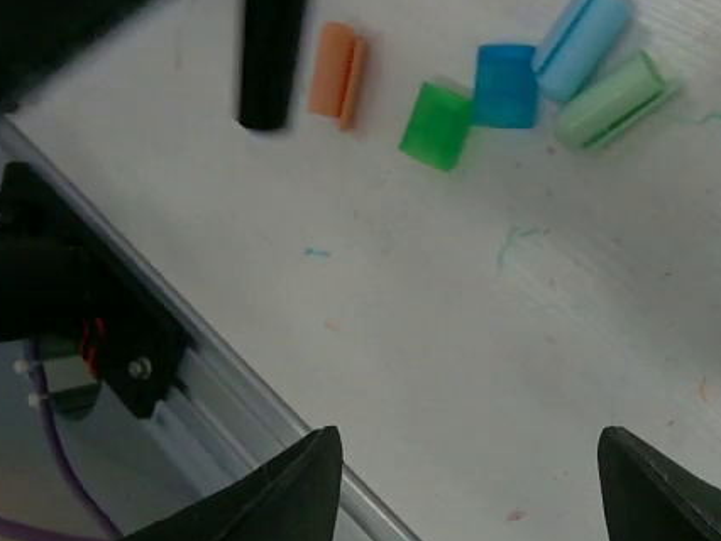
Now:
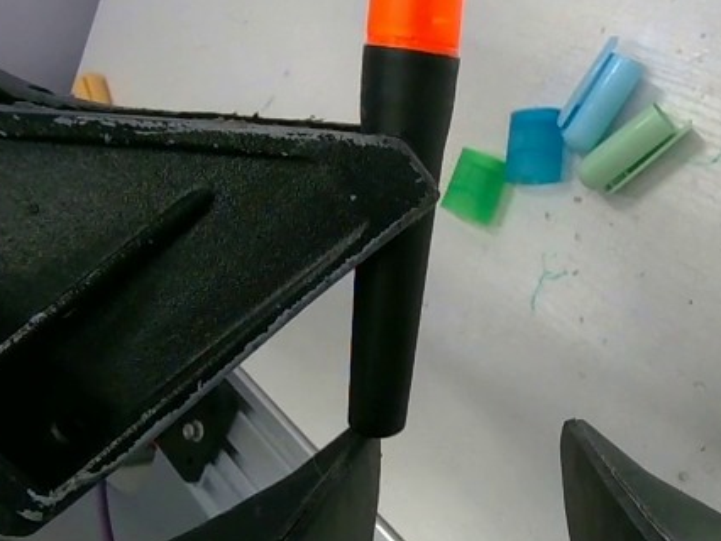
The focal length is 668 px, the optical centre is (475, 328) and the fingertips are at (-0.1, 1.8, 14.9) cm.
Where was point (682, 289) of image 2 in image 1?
[660, 260]
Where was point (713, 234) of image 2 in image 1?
[697, 202]
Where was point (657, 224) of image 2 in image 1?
[637, 186]
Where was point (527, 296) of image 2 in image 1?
[493, 252]
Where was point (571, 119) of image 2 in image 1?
[548, 63]
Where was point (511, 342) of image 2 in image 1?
[475, 300]
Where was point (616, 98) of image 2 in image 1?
[600, 41]
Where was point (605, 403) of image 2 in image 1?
[574, 371]
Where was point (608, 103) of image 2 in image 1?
[591, 47]
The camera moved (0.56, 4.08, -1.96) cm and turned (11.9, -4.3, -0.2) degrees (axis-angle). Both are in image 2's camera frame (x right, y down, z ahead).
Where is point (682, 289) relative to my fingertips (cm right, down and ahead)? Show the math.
Same point in image 1: (660, 260)
Lens distortion: small
Without the rotation = (660, 260) rotated by (-11.9, 4.3, 0.2) degrees = (716, 400)
Shift in y = 400 - 289 = 111 px
Pixels from centre = 400 - 328 = 72 px
Depth = (focal length · move down - pixels from centre · move ahead) / shift = (668 · 4.08 - 72 · (-1.96)) / 111 = (2725.44 - (-141.12)) / 111 = 2866.56 / 111 = 25.8 cm
Right of the camera = (x - centre x) · depth / focal length = (682 - 475) · 25.8 / 668 = 8.0 cm
Down from the camera = (y - centre y) · depth / focal length = (289 - 328) · 25.8 / 668 = -1.5 cm
From the fingertips = (right, down, depth) - fingertips = (8.0, -1.5, 25.8) - (-0.1, 1.8, 14.9) = (8.1, -3.3, 10.9) cm
If I closed now, would that point be between the fingertips? no
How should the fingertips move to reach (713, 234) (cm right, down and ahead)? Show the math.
Same point in image 1: (697, 202)
Lens distortion: small
Without the rotation = (697, 202) rotated by (-11.9, 4.3, 0.2) degrees = (750, 342)
Shift in y = 342 - 234 = 108 px
Pixels from centre = 342 - 328 = 14 px
Depth = (focal length · move down - pixels from centre · move ahead) / shift = (668 · 4.08 - 14 · (-1.96)) / 108 = (2725.44 - (-27.44)) / 108 = 2752.88 / 108 = 25.5 cm
Right of the camera = (x - centre x) · depth / focal length = (713 - 475) · 25.5 / 668 = 9.1 cm
Down from the camera = (y - centre y) · depth / focal length = (234 - 328) · 25.5 / 668 = -3.6 cm
From the fingertips = (right, down, depth) - fingertips = (9.1, -3.6, 25.5) - (-0.1, 1.8, 14.9) = (9.2, -5.4, 10.6) cm
If I closed now, would that point be between the fingertips? no
